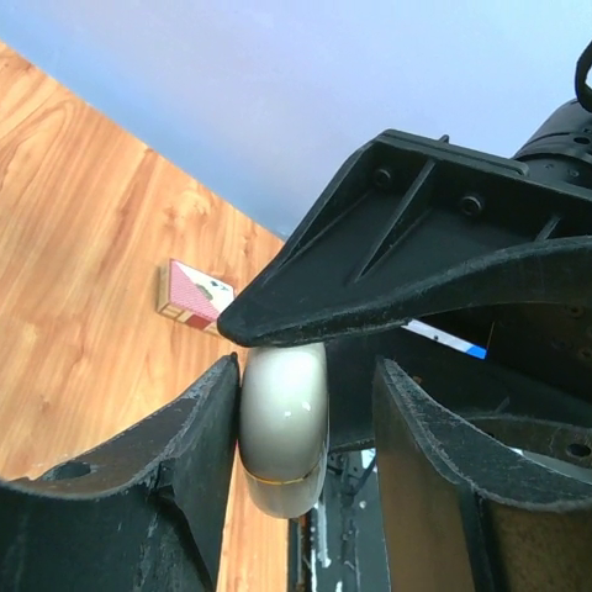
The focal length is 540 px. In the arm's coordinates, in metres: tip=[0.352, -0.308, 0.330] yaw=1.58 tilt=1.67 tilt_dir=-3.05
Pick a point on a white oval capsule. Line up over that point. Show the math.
White oval capsule: pixel (285, 370)
Spot straight below the gripper: (306, 363)
Gap right in the image ≈ -0.011 m
Gap up in the image ≈ -0.011 m
Image right, in the arm's axes = (cos(yaw), sin(yaw)) = (cos(1.58), sin(1.58)) = (-0.009, 1.000)
Image up, in the arm's axes = (-sin(yaw), cos(yaw)) = (-1.000, -0.009)
Move = gap right × image right + gap up × image up = -0.011 × (-0.009, 1.000) + (-0.011) × (-1.000, -0.009) = (0.011, -0.011) m
New position = tip + move = (0.352, -0.308) + (0.011, -0.011) = (0.363, -0.319) m
Distance to move = √(0.011² + (-0.011)²) = 0.016 m
Already lined up (within 0.02 m)? 0.016 < 0.02, so yes
